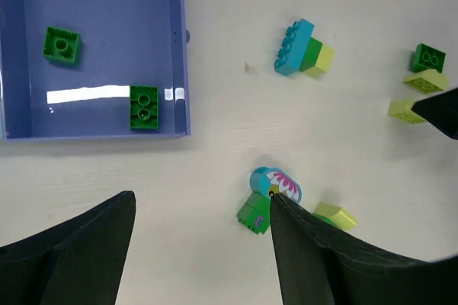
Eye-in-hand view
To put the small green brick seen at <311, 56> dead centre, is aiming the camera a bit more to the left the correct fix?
No.

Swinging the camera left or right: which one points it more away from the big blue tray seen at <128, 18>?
Right.

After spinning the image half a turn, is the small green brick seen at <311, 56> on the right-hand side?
No.

